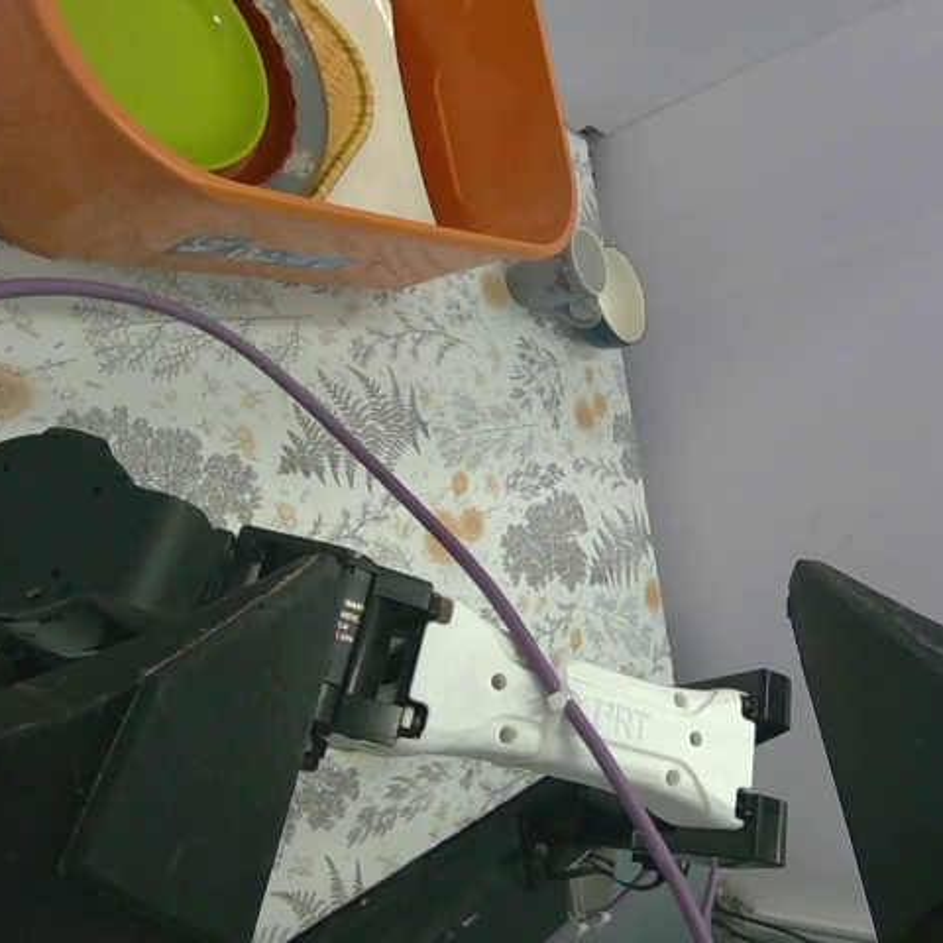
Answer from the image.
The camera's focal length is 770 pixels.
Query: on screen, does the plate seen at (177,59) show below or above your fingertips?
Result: The plate seen at (177,59) appears above the fingertips in the image.
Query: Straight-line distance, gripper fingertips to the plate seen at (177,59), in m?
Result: That's about 0.441 m.
